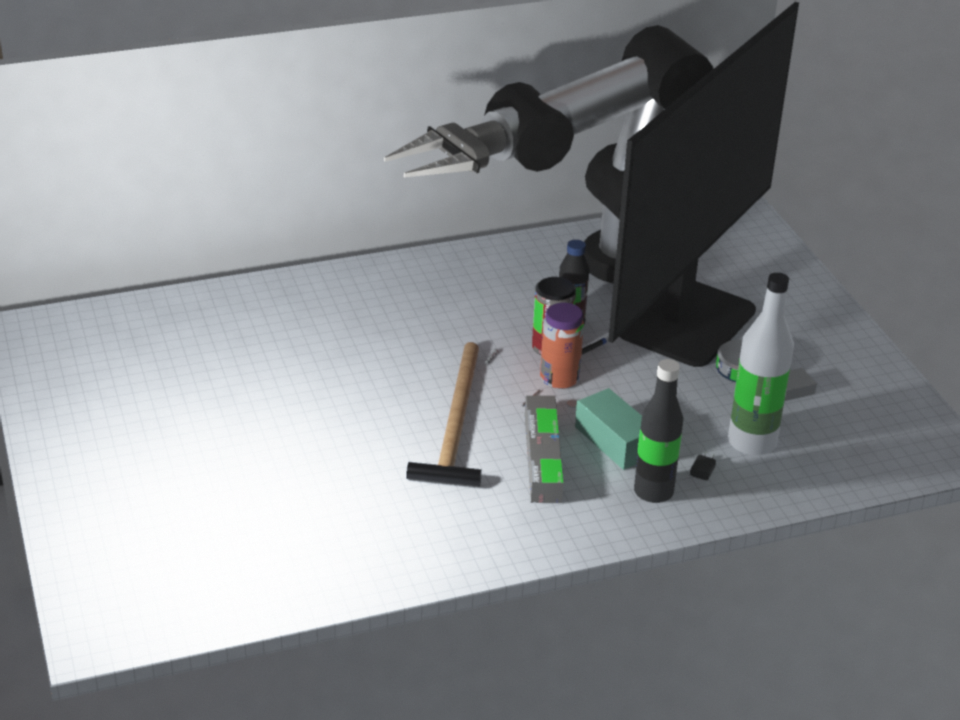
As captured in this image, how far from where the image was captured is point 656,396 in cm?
244.6

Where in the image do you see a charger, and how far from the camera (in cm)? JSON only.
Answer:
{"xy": [703, 467], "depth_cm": 257.7}

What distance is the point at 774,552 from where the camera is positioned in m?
3.462

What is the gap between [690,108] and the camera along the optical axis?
2.573 meters

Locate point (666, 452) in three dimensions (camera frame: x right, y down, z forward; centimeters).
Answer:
(26.9, 13.3, 248.0)

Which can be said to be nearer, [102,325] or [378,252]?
[102,325]

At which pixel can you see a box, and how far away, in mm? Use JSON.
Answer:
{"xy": [543, 449], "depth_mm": 2562}

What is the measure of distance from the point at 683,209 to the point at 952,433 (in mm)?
548

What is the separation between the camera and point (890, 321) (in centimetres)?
413.1

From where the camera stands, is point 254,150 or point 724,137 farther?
point 254,150

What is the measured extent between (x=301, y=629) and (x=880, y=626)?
1427 millimetres

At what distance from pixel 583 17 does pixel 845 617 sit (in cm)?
125.8

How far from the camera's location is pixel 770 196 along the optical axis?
4.583 m

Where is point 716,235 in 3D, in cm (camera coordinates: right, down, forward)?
(39.5, -20.8, 287.1)

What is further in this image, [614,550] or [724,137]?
[724,137]

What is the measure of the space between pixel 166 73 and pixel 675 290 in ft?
2.970

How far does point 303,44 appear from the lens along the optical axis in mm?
2835

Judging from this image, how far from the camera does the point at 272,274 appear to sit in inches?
117.63

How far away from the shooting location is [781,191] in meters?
4.606
